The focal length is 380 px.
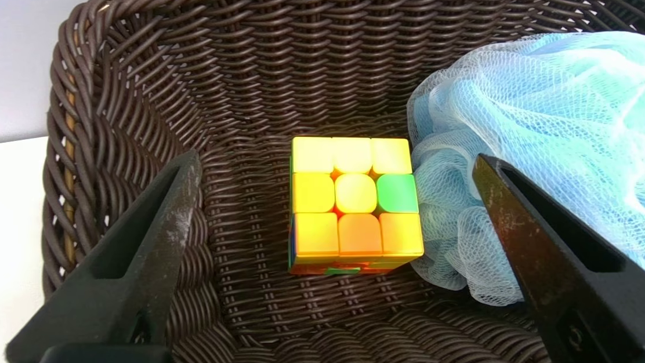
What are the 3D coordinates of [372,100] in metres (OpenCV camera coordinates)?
(0.033, -0.054, 0.247)

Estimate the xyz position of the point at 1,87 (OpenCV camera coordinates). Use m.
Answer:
(-0.181, -0.053, 0.201)

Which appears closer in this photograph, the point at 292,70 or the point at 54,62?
the point at 54,62

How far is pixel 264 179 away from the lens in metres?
0.23

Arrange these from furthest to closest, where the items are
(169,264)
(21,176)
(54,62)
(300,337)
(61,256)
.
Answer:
(21,176)
(300,337)
(54,62)
(61,256)
(169,264)

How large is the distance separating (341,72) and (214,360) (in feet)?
0.54

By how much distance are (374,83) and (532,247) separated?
164 millimetres

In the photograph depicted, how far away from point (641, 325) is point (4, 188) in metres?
0.31

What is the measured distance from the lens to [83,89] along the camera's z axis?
13.8 centimetres

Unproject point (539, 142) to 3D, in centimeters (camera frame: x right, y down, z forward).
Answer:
(7.7, -1.4, 13.5)

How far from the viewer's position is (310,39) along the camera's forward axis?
0.644ft

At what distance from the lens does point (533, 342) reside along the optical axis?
151 millimetres

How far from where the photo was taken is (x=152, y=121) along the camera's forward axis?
18.3cm

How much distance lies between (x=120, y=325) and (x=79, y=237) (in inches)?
2.71

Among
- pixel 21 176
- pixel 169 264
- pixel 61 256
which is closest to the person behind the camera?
pixel 169 264

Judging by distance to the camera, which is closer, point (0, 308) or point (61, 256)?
point (61, 256)

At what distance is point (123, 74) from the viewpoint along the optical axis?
164mm

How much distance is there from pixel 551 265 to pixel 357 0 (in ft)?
0.49

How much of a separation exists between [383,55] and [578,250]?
0.524ft

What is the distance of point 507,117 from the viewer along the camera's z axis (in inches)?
5.60

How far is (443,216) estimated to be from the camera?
16.9 centimetres

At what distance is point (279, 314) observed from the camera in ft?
0.68

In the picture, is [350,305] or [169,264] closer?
[169,264]
